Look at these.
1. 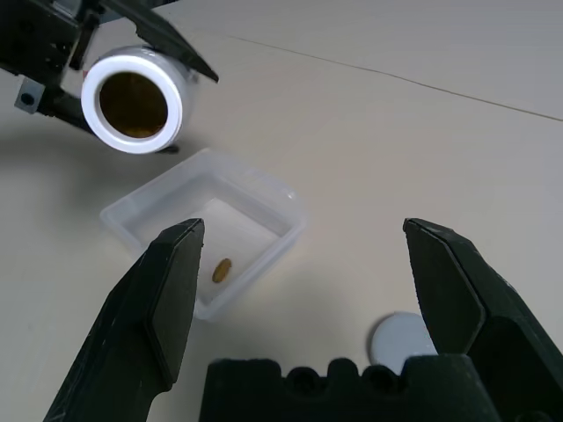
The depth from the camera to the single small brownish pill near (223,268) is 24.3 centimeters.
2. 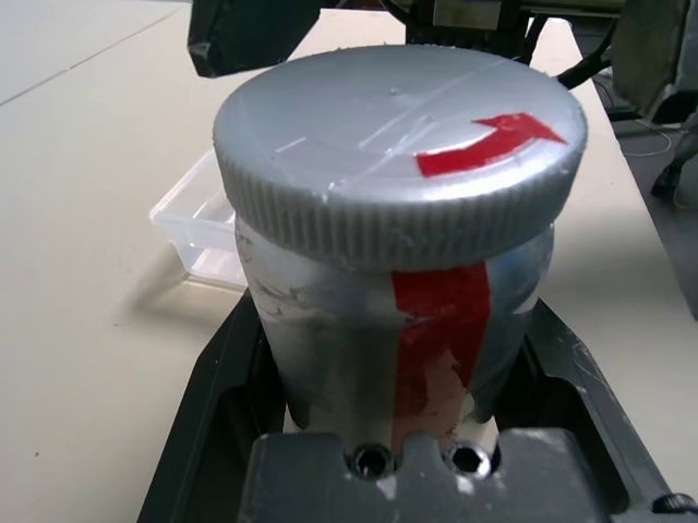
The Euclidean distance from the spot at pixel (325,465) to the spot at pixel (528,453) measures 2.8 centimeters.
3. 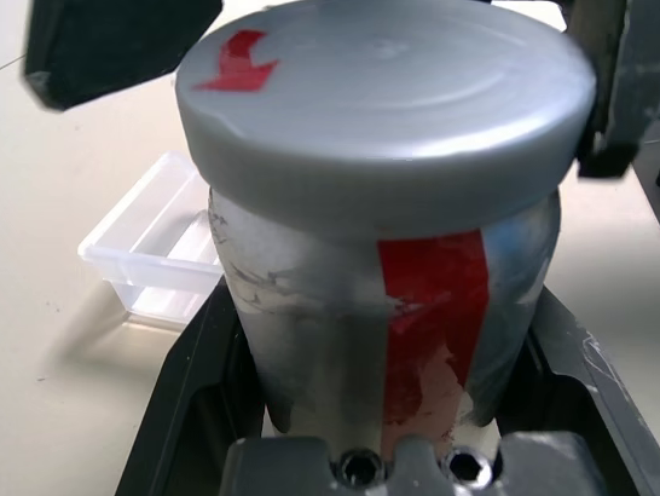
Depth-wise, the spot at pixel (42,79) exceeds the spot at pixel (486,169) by 2.5 centimeters.
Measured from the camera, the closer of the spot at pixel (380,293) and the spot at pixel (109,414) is the spot at pixel (380,293).
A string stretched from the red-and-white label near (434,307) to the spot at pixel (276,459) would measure 2.9 centimeters.
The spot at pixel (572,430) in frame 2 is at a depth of 7.5 centimeters.
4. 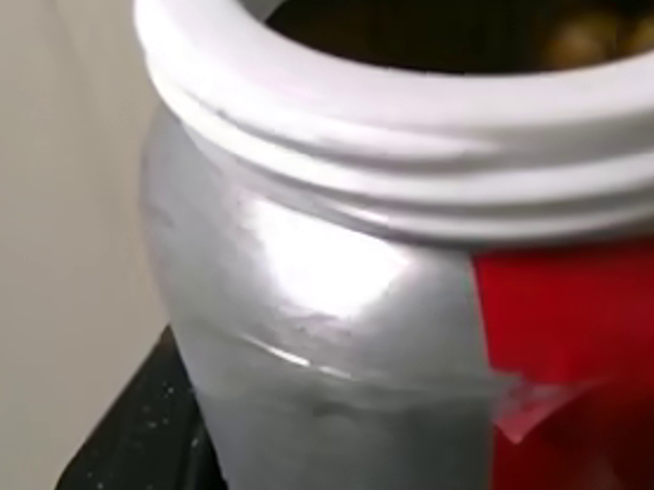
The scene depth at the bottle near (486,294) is 5.8 centimeters.
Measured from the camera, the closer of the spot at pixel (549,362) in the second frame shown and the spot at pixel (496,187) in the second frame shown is the spot at pixel (496,187) in the second frame shown.
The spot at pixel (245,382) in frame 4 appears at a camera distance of 6.8 centimeters.
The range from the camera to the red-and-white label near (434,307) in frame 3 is 6.4 centimeters.
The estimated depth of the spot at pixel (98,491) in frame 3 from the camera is 17.5 centimeters.
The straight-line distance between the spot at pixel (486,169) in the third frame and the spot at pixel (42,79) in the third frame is 7.1 centimeters.
